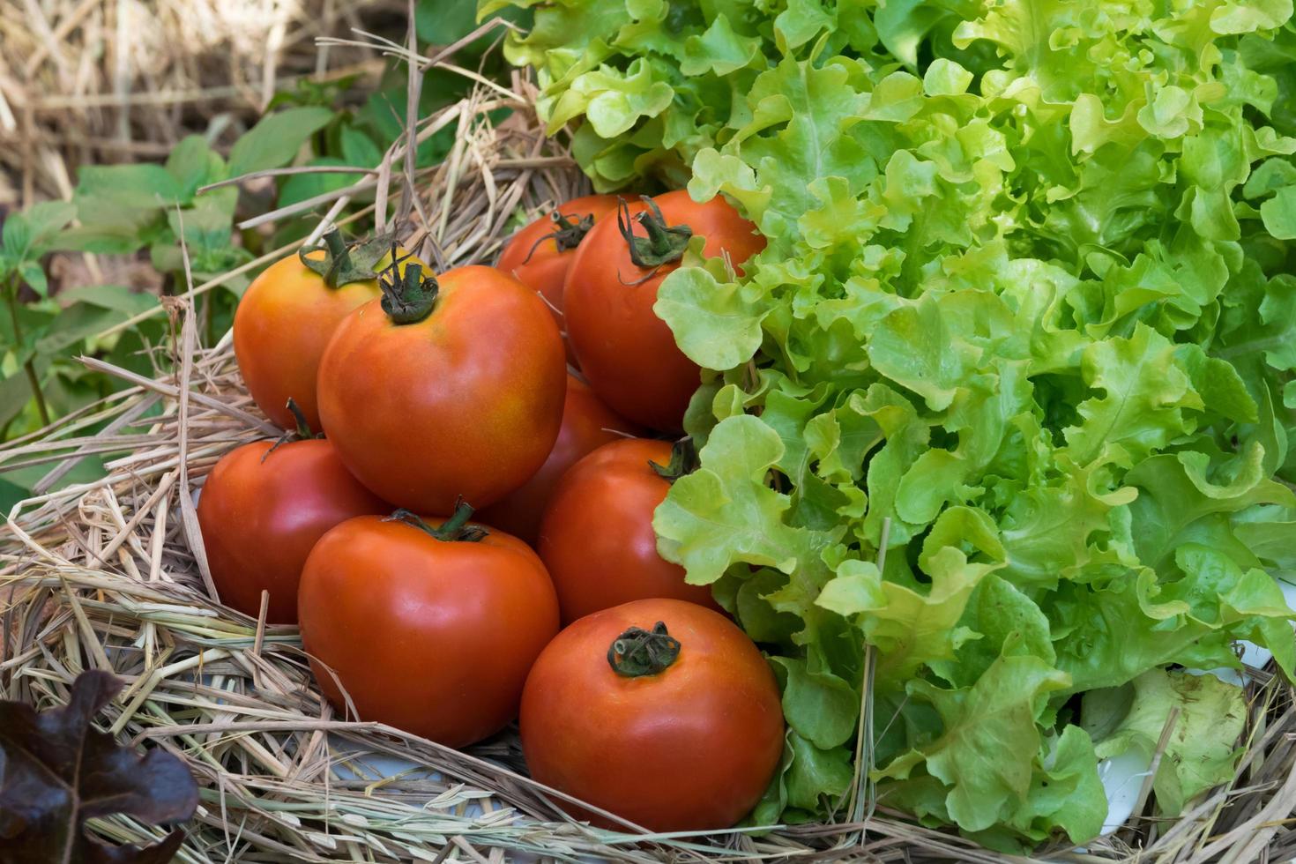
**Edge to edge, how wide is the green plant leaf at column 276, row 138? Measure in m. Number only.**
0.021

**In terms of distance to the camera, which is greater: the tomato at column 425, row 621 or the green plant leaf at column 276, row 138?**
green plant leaf

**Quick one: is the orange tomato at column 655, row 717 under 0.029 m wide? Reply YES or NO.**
NO

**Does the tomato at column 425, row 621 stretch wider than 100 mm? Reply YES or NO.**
NO

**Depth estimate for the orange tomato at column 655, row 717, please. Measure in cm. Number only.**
46.3

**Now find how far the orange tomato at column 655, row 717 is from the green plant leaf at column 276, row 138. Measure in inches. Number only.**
14.8

